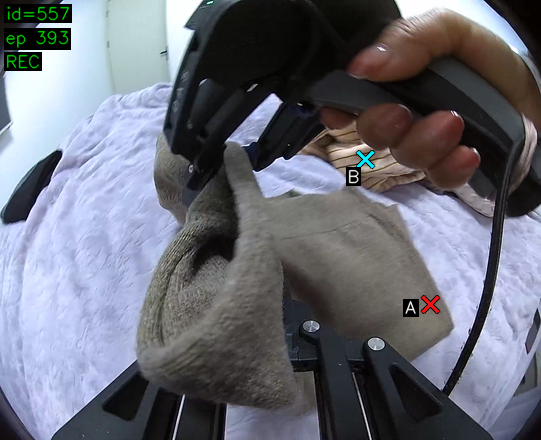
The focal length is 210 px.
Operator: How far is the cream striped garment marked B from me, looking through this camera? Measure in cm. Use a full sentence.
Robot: In camera coordinates, the cream striped garment marked B has a depth of 34.6 centimeters.
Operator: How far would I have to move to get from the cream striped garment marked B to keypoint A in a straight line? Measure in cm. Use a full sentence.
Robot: As the crow flies, the cream striped garment marked B to keypoint A is 27.6 centimeters.
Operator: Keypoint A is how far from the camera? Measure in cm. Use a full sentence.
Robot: Judging by eye, keypoint A is 22.4 centimeters from the camera.
